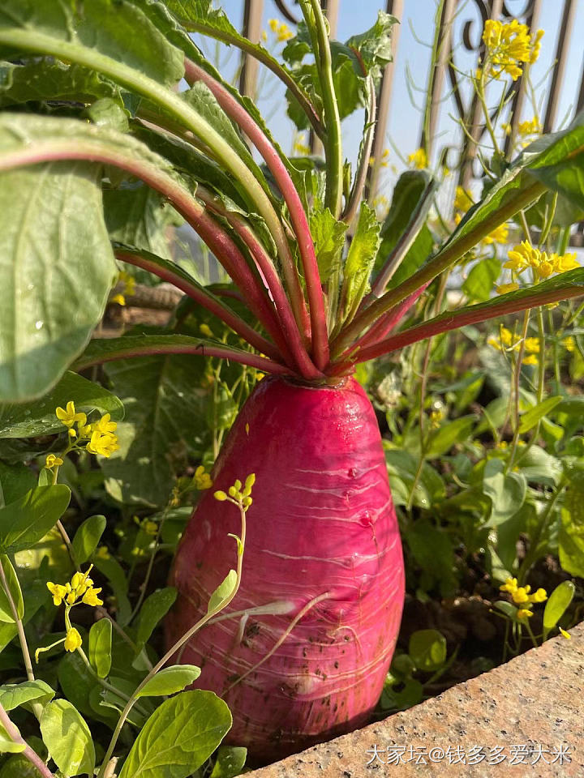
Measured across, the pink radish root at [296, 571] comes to 104 mm.
